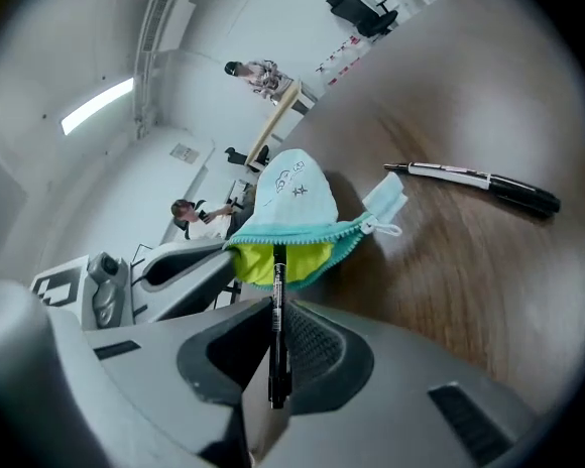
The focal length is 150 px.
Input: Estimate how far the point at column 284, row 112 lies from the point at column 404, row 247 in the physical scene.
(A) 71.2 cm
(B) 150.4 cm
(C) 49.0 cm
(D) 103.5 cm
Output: B
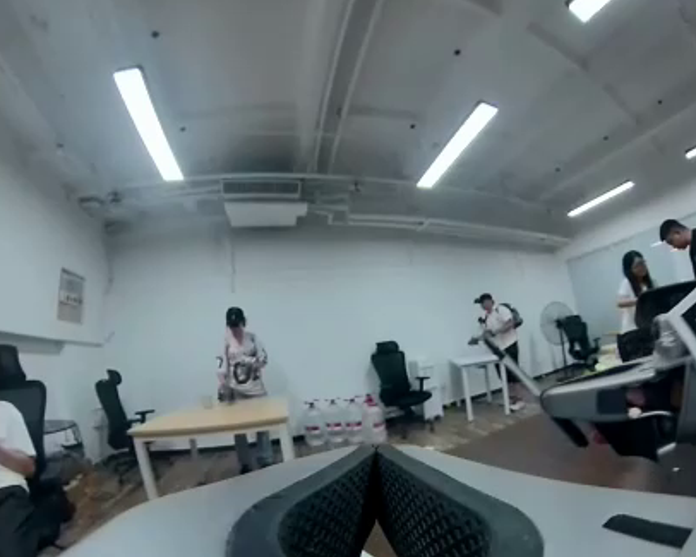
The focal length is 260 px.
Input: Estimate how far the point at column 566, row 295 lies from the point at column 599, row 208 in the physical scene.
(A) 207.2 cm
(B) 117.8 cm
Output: A
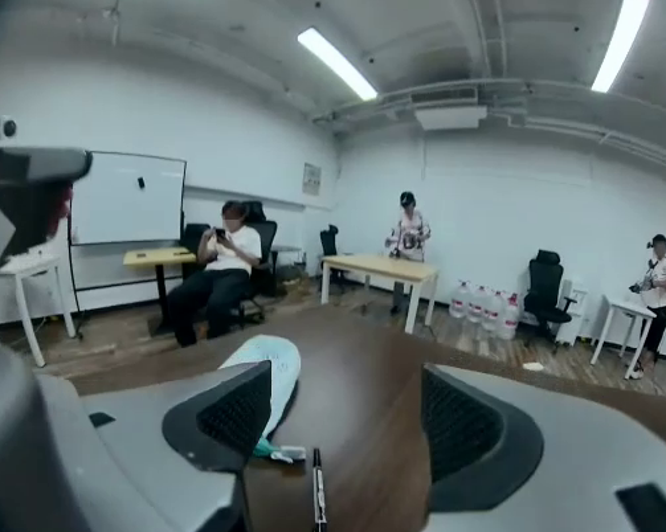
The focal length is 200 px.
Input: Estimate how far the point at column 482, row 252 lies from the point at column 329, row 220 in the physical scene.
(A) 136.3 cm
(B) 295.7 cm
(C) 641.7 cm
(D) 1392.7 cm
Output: B
